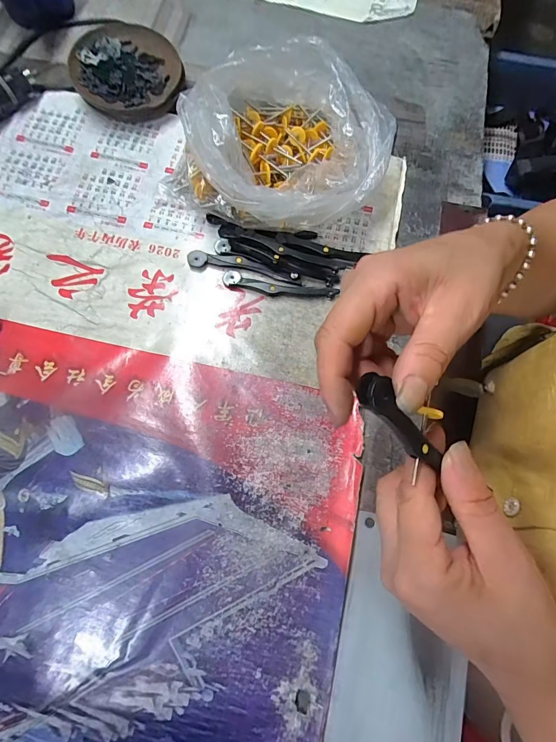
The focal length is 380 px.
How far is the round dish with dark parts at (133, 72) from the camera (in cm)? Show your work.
Endpoints: (68, 72), (184, 72)
Physical size ≈ 13.0 cm
Size in the image = 184 − 68 = 116 px
Depth = focal length × physical size / size in the image = 380 × 13.0 / 116 = 42.6 cm
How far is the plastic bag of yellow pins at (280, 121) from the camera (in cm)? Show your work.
Endpoints: (181, 127), (396, 127)
Physical size ≈ 20.8 cm
Size in the image = 396 − 181 = 215 px
Depth = focal length × physical size / size in the image = 380 × 20.8 / 215 = 36.8 cm
